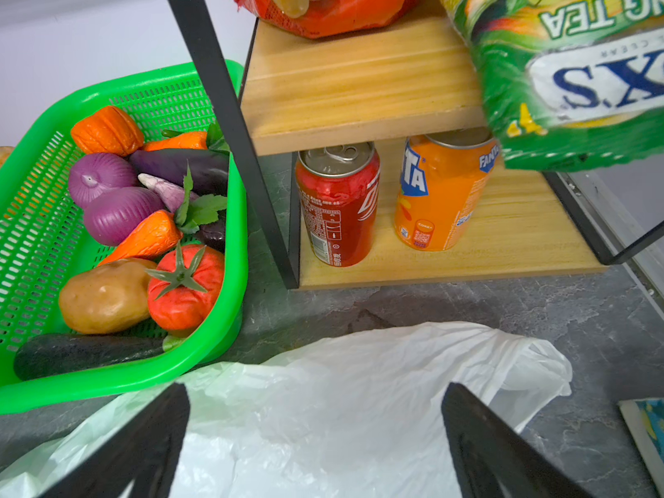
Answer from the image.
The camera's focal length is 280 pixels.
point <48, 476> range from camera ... 7.1 inches.
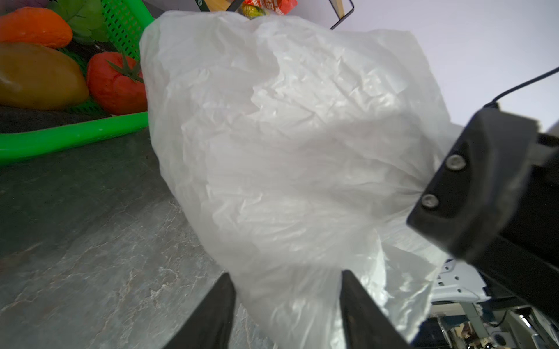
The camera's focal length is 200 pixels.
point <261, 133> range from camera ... 4.3 inches.
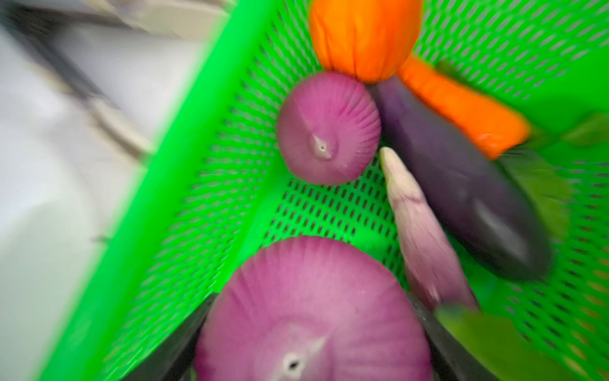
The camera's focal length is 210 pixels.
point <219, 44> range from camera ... 4.2 inches.
